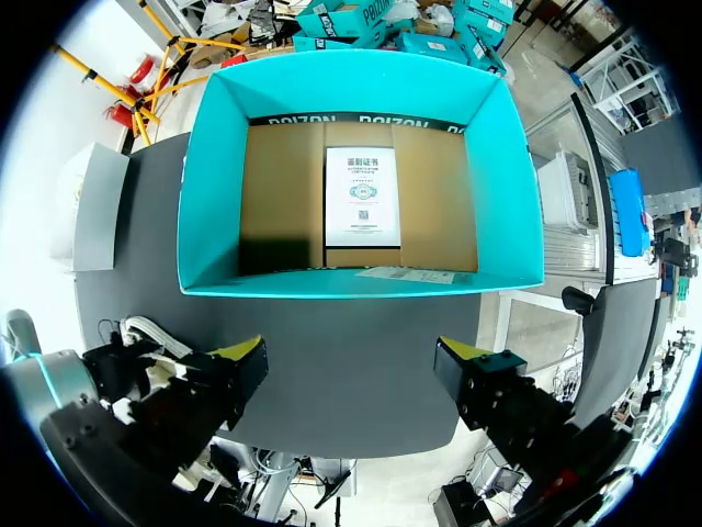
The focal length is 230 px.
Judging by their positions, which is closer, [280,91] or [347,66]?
[347,66]

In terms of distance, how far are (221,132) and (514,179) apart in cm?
40.0

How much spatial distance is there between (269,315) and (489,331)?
3.737 feet

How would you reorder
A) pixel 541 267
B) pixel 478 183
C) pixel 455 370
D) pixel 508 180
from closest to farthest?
pixel 455 370 → pixel 541 267 → pixel 508 180 → pixel 478 183

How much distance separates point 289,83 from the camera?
0.790 ft

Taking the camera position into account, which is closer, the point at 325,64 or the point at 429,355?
the point at 325,64

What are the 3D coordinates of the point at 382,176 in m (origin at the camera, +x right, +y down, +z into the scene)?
(0.045, -0.134, 0.345)

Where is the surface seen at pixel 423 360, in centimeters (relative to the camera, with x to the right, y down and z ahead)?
(12.0, 16.9, 35.5)

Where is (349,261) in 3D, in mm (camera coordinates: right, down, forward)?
(-6, 1, 347)

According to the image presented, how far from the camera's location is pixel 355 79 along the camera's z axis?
0.239 meters

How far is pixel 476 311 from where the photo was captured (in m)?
0.354

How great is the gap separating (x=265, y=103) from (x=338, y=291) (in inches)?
12.14

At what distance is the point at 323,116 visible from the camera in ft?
1.063

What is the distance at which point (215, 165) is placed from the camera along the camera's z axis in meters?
0.250

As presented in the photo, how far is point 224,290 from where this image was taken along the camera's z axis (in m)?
0.204

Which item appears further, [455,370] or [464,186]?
[464,186]

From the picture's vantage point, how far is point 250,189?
0.340 meters

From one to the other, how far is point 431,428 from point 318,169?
1.743 ft

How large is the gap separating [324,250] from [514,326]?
1.264 metres

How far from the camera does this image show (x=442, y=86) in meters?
0.234

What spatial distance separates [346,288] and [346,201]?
0.181 metres

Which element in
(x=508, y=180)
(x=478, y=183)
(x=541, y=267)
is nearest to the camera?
(x=541, y=267)

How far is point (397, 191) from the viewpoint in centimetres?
34.5
